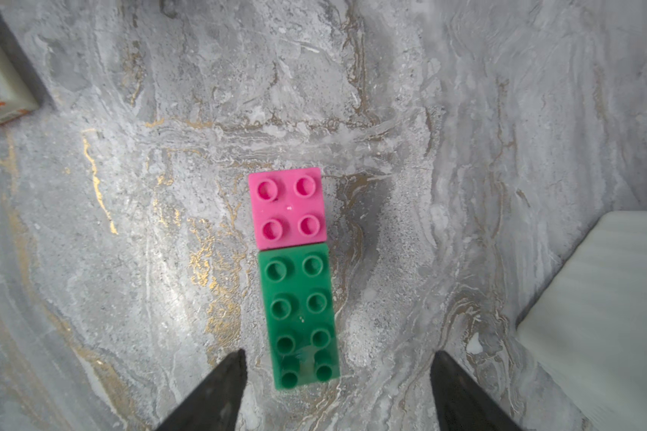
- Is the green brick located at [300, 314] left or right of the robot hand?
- Left for the green brick located at [300, 314].
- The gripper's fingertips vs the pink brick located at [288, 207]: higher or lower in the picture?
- The gripper's fingertips are lower in the picture.
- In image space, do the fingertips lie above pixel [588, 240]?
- No.
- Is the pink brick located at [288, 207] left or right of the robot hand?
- Left for the pink brick located at [288, 207].
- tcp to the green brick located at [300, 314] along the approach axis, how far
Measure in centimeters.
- Close to 2.5 centimeters.
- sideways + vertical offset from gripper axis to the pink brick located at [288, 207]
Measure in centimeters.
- Move 2.4 centimeters to the left and 4.3 centimeters up.
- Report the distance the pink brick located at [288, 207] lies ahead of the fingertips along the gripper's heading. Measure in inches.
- 1.6 inches ahead.
